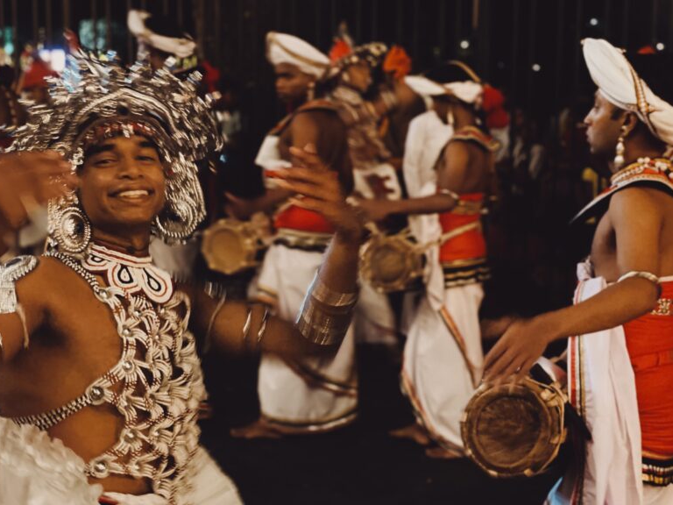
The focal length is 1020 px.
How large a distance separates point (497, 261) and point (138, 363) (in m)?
6.01

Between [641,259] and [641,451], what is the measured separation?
65 centimetres

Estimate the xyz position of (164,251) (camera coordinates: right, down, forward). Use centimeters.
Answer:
(-113, -1, 671)

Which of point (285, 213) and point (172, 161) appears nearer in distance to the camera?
point (172, 161)

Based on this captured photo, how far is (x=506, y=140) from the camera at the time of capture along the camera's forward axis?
31.8ft

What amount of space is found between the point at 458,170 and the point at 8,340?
389 centimetres

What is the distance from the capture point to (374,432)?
6381 mm

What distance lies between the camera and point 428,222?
19.9 ft

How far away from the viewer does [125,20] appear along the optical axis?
883 centimetres

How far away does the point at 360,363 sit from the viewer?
8.38 m

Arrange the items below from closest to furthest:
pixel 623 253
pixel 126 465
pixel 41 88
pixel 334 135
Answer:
1. pixel 126 465
2. pixel 623 253
3. pixel 334 135
4. pixel 41 88

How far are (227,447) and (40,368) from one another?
368 centimetres

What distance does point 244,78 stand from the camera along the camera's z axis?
29.5ft

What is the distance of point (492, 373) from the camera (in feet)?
8.42

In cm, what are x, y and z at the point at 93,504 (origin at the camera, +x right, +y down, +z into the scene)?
(-57, 60, 241)

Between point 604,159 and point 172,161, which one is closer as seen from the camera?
point 172,161

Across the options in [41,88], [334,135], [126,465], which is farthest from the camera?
[41,88]

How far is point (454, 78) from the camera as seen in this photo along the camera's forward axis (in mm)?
6127

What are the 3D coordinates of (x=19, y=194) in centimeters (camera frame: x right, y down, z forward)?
(-58, -11, 188)

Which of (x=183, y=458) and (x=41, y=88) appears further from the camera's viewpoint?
(x=41, y=88)

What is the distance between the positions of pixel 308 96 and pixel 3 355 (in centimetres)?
442

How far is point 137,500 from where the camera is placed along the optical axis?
2478 mm

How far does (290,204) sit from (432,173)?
974 mm
